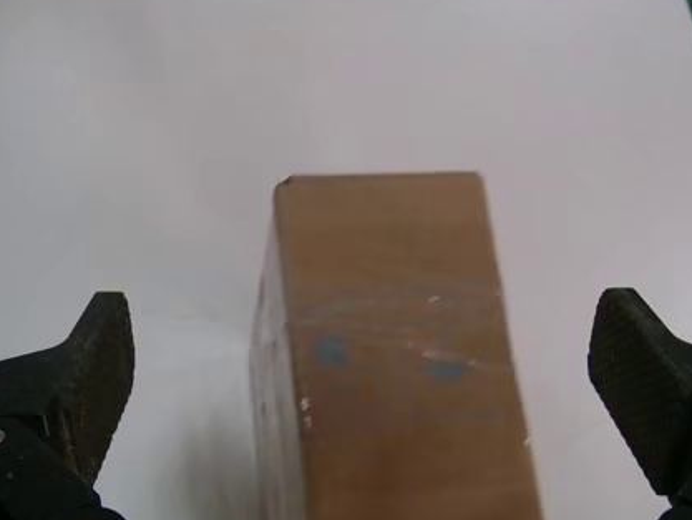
closest to cam between pixel (x=478, y=92) and pixel (x=35, y=301)?
a. pixel (x=478, y=92)
b. pixel (x=35, y=301)
-> b. pixel (x=35, y=301)
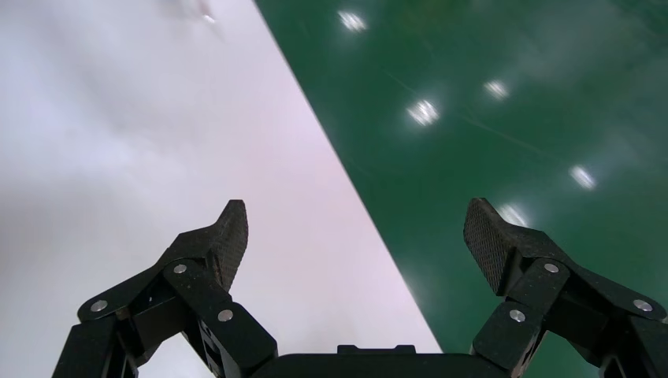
closest to cam between pixel (x=69, y=312) and pixel (x=305, y=82)?
a. pixel (x=69, y=312)
b. pixel (x=305, y=82)
-> a. pixel (x=69, y=312)
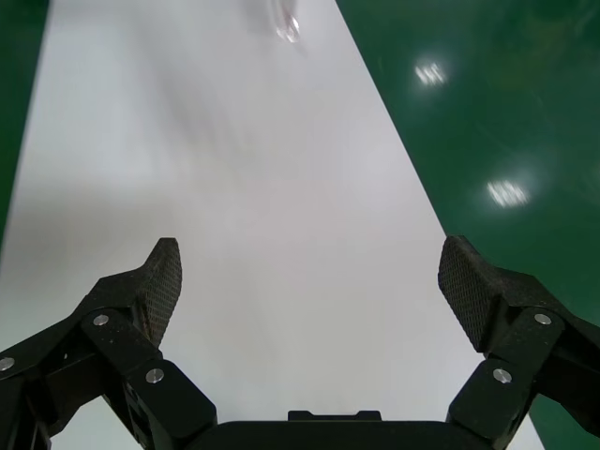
closest to cam between pixel (x=220, y=189) and pixel (x=567, y=54)?
a. pixel (x=567, y=54)
b. pixel (x=220, y=189)
-> b. pixel (x=220, y=189)
